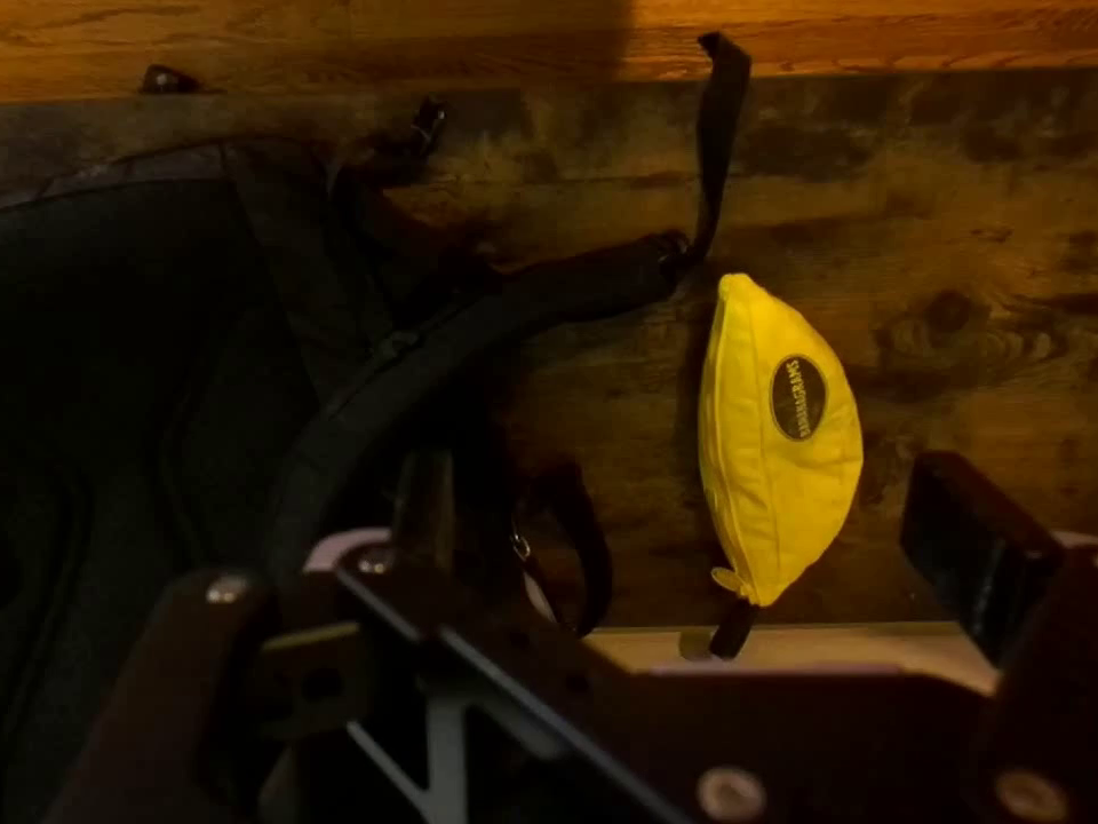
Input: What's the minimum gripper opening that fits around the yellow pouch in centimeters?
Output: roughly 9.3 cm
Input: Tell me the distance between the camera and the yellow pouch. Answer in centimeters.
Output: 46.9 cm from the camera.
